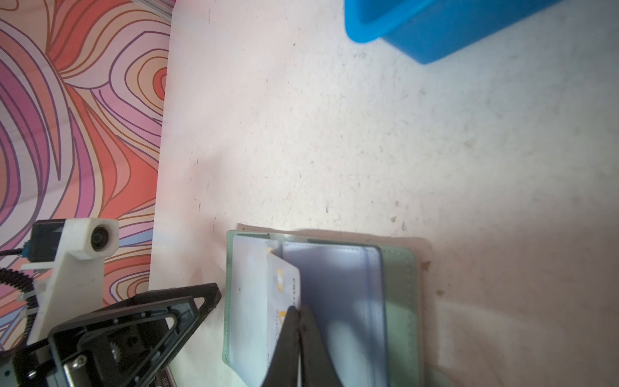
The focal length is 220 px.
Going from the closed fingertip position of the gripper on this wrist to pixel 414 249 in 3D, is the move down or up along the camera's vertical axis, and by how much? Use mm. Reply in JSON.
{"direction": "up", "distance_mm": 29}

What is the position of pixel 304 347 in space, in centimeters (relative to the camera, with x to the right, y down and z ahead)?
(0.2, 4.6, 6.9)

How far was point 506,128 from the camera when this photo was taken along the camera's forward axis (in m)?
0.07

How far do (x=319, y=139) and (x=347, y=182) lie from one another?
3.3cm

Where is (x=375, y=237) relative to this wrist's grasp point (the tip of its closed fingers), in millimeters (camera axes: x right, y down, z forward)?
(37, -31, 5)

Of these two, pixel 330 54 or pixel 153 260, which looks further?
pixel 153 260

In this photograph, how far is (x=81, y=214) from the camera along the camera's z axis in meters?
0.49

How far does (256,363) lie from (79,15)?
2.460ft

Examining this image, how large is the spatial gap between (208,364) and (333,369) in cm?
23.1

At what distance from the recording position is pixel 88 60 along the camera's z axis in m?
0.49

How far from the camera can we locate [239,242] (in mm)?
172

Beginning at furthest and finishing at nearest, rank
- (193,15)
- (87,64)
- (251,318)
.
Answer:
(87,64) > (193,15) > (251,318)

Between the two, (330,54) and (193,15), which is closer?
(330,54)

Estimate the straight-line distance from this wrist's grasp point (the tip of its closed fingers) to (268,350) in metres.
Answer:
0.06

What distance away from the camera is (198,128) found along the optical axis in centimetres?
31.2

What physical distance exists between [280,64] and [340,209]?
12.0 centimetres

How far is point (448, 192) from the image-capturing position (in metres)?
0.08

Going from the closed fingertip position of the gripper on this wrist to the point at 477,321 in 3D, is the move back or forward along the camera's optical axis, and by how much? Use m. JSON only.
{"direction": "back", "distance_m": 0.023}

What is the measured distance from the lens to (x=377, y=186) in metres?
0.10

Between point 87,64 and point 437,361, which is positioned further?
point 87,64

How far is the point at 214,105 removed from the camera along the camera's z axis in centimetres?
27.2

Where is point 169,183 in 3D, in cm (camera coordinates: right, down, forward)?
(-24.9, -1.6, 42.5)

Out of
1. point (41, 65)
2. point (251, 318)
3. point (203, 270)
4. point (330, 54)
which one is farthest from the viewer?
point (41, 65)

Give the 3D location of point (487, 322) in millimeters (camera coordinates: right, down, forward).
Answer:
(61, 39, 69)

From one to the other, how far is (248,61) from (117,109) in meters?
0.51

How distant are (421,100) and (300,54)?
95 mm

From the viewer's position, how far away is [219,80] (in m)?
0.26
